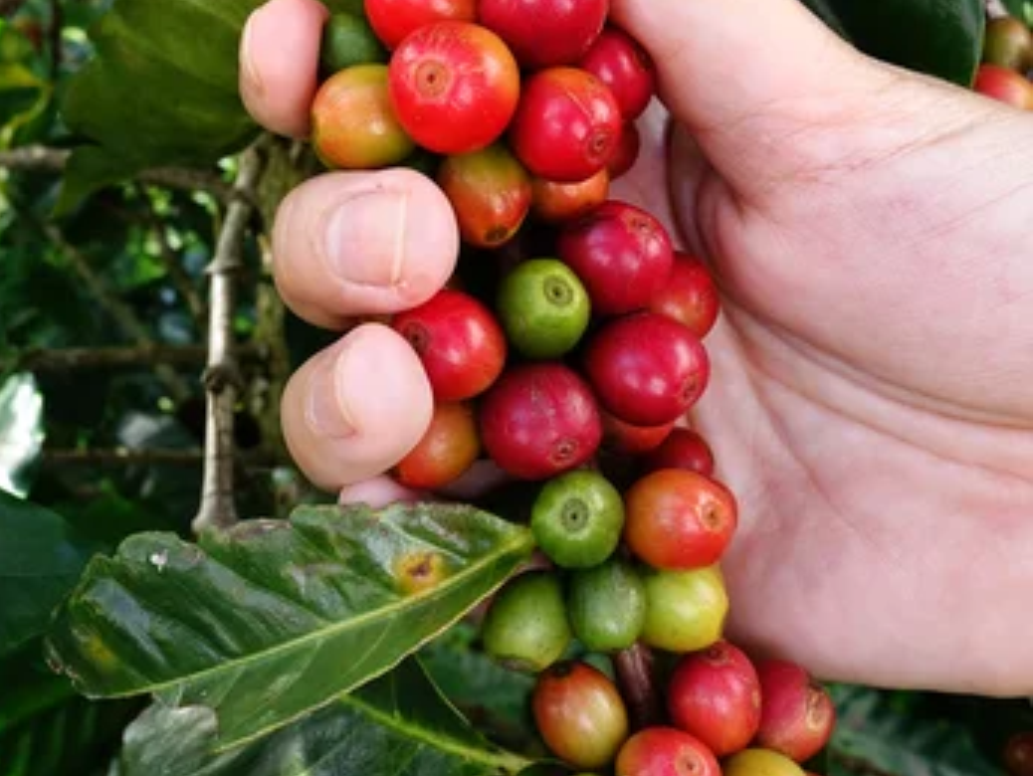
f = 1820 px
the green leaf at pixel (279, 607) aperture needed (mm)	24
